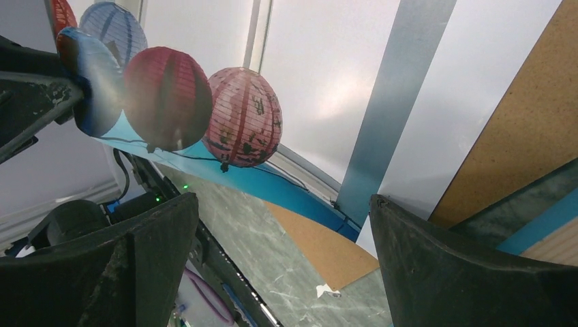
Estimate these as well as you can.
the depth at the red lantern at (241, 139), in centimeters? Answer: 17.6 centimeters
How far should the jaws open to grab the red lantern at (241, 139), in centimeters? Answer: 4.2 centimeters
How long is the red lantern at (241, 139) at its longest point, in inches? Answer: 2.3 inches
